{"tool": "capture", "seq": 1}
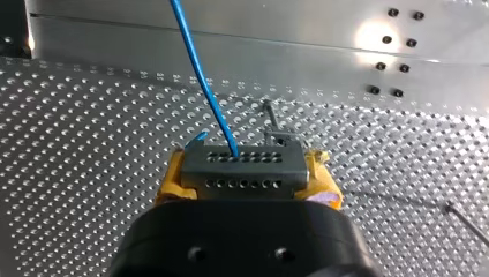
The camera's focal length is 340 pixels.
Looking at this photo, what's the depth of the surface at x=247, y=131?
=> Around 17.9 inches.
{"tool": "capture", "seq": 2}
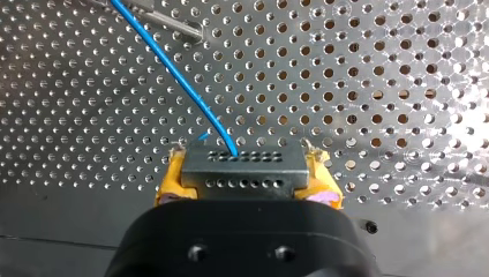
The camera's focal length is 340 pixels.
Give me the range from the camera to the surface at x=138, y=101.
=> Around 13.8 inches.
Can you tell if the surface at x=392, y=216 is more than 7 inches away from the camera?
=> Yes.
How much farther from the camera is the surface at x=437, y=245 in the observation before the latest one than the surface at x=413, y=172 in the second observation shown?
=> 9.1 inches.
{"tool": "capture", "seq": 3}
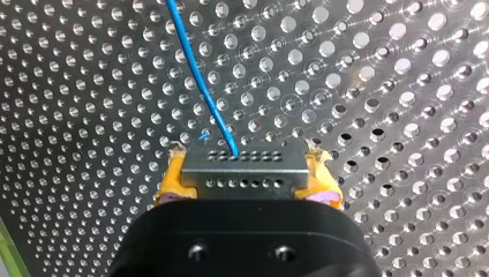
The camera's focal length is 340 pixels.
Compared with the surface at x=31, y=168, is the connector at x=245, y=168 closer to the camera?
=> Yes.
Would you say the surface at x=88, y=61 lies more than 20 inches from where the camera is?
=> No.
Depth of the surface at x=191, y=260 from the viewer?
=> Around 2.8 inches.
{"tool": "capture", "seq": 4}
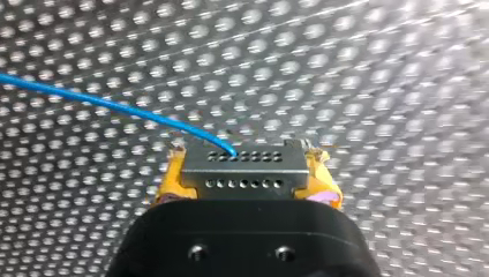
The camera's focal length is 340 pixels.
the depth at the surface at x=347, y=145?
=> Around 10.4 inches.
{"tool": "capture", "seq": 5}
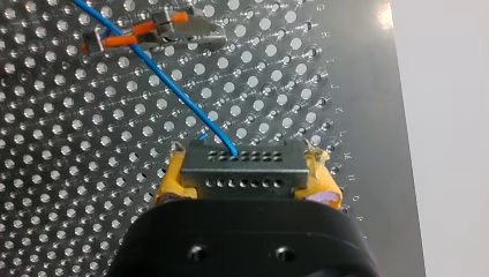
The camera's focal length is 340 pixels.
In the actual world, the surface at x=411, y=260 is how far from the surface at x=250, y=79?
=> Around 8.7 inches.
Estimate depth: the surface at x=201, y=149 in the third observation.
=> Around 5.1 inches.
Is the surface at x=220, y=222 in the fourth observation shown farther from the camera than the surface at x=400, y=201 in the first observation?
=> No.
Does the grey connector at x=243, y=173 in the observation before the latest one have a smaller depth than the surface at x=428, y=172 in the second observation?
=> Yes.
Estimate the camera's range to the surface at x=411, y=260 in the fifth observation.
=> Around 12.5 inches.
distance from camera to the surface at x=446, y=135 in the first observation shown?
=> Around 18.0 inches.
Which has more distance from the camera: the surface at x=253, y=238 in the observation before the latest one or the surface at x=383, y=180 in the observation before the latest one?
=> The surface at x=383, y=180 in the observation before the latest one.
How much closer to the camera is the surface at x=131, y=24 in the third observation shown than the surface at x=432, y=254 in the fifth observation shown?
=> 2.7 inches.
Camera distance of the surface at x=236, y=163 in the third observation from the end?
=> Around 4.7 inches.
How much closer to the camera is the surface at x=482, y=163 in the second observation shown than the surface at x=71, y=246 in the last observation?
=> 2.7 inches.
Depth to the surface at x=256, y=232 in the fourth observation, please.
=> Around 3.1 inches.
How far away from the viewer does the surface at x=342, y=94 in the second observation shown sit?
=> Around 11.7 inches.
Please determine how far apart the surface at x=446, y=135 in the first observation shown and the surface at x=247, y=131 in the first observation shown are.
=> Around 10.3 inches.
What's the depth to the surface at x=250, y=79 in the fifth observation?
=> Around 11.2 inches.
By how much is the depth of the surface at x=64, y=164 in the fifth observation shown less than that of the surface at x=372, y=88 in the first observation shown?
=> 4.3 inches.
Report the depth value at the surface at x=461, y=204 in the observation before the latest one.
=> Around 10.4 inches.
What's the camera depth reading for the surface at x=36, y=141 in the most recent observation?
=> Around 12.5 inches.
